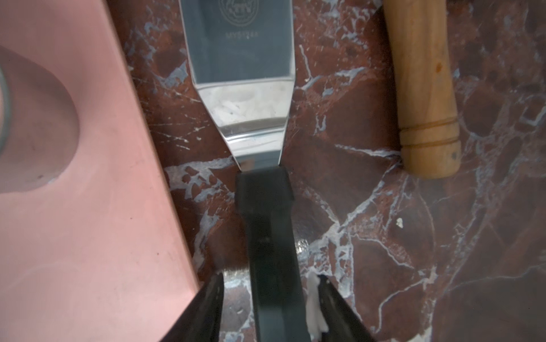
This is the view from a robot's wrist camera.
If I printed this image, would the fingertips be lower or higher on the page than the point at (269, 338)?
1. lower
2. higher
2.

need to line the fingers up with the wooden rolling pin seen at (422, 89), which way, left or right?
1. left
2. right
2.

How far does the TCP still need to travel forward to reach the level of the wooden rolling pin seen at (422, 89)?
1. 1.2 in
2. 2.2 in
2.

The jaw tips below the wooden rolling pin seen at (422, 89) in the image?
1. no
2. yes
2.

